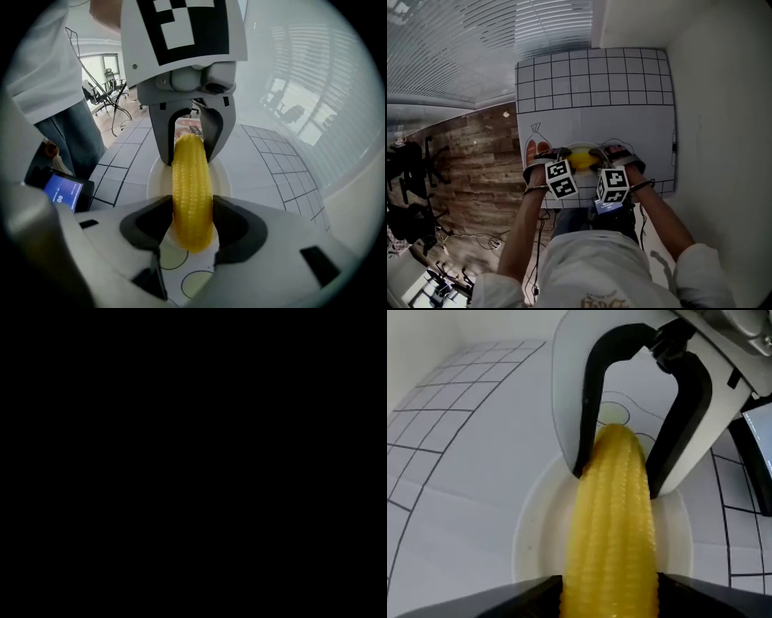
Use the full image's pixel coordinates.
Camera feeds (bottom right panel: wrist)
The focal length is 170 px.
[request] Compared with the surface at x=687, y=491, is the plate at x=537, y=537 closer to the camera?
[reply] Yes.
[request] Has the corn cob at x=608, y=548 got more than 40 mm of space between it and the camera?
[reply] Yes.
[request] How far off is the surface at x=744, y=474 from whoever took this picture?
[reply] Roughly 14.7 cm.
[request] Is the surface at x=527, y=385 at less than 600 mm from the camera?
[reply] Yes.
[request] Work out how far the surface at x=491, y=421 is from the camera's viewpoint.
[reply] Roughly 19.0 cm.
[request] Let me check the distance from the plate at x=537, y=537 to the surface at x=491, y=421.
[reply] Roughly 14.7 cm.
